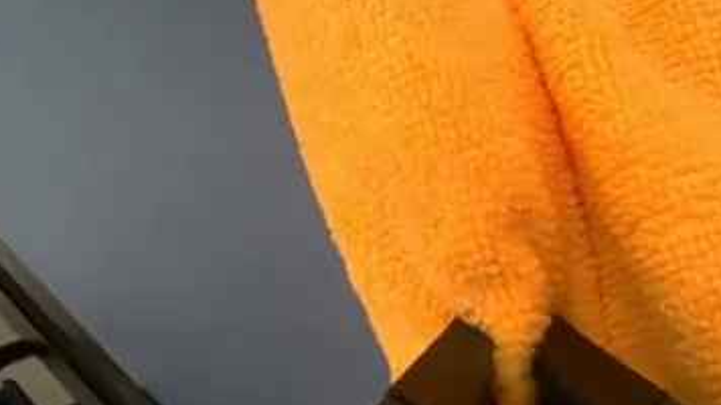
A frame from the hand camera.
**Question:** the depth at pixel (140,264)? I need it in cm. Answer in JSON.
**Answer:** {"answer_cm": 17.1}

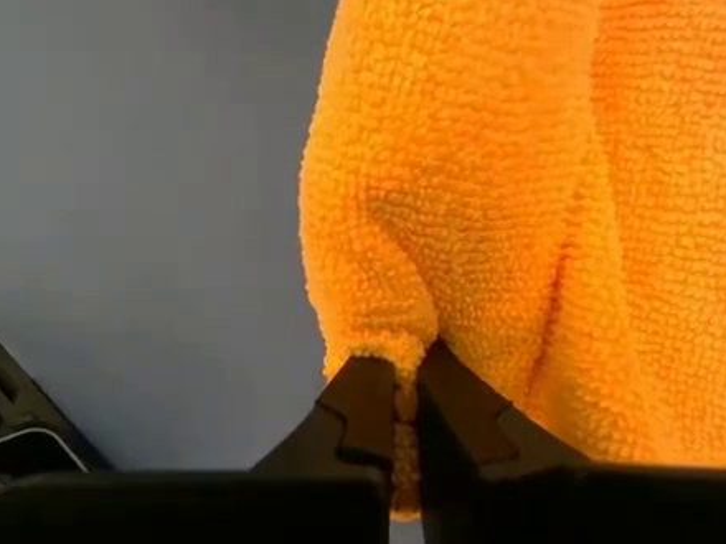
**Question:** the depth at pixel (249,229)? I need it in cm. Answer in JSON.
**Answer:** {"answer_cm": 11.3}

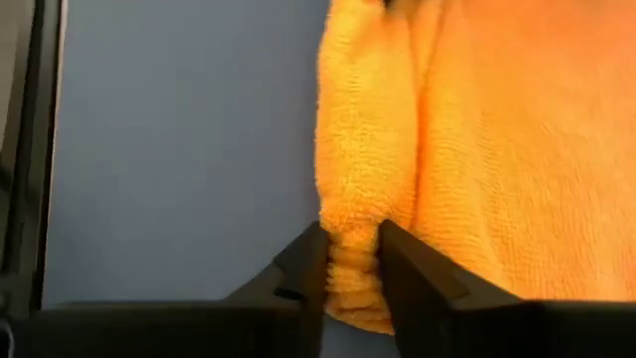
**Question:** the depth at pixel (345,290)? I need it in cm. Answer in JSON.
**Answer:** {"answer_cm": 9.0}

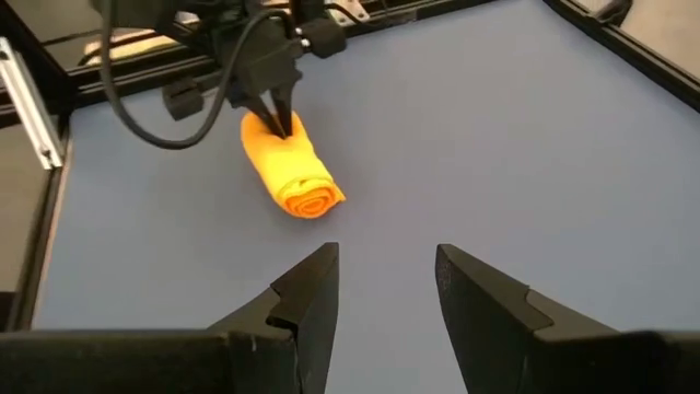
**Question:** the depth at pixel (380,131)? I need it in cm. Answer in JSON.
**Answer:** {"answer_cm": 44.3}

